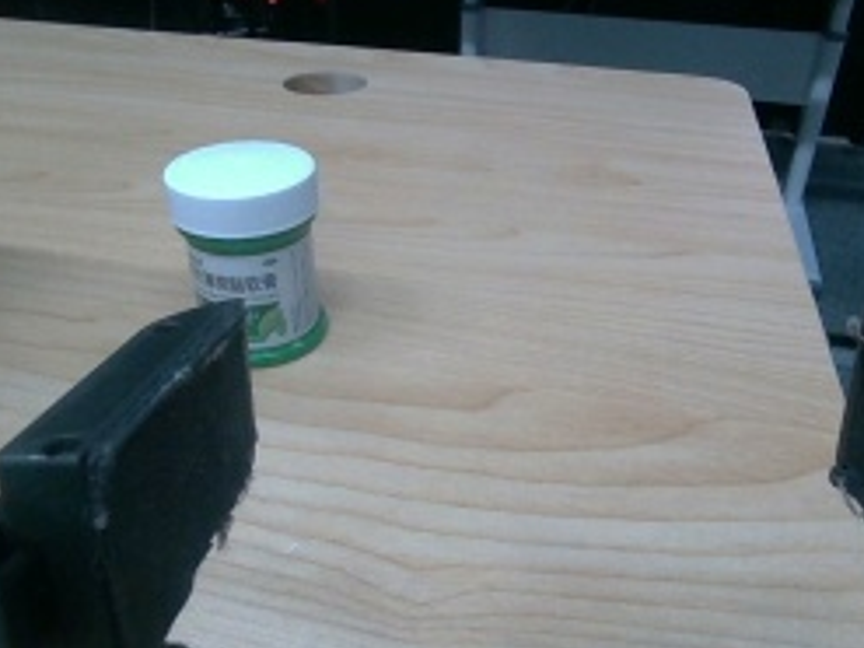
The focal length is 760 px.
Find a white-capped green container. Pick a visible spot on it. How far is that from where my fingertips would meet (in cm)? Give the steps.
Where the fingertips would meet: pixel (531, 355), depth ≈ 11.2 cm
White-capped green container: pixel (243, 183), depth ≈ 19.5 cm
Forward = object depth - fingertip depth = 19.5 - 11.2 = 8.3 cm
Right of the fingertips ≈ -6.7 cm
Down from the fingertips ≈ -3.9 cm
Distance = √(forward² + right² + down²) = √(8.3² + (-6.7)² + (-3.9)²) = 11.4 cm
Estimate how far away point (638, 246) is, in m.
0.288
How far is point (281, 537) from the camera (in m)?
0.168
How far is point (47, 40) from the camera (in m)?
0.520
